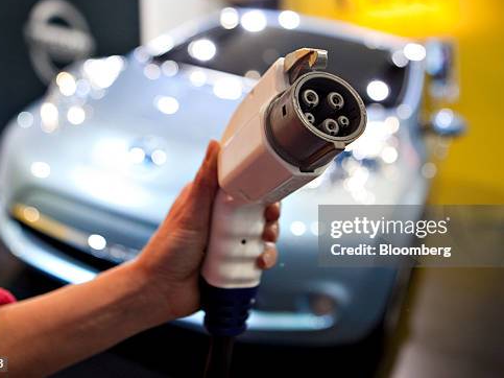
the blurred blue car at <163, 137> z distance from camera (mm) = 2988
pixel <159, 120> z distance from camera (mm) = 3102
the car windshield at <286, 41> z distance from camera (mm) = 2644
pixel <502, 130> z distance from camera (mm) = 2761
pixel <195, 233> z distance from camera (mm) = 2212
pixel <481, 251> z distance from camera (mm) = 2427
